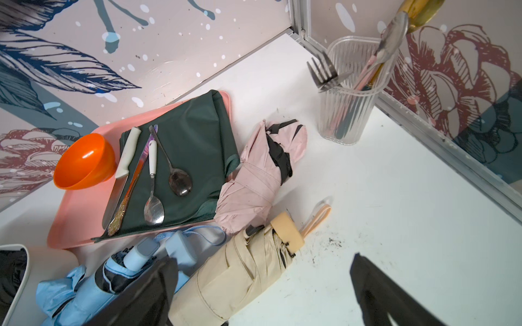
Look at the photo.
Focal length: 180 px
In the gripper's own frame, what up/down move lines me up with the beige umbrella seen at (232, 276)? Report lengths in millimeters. 110 mm down.
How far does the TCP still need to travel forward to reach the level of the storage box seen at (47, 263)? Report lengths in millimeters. 116 mm.
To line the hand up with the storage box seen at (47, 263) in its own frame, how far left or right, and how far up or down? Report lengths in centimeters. 32.2 cm left, then 16.2 cm down.
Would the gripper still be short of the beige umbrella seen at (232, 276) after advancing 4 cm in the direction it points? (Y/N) Y.
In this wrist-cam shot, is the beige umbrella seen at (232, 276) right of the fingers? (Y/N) N.
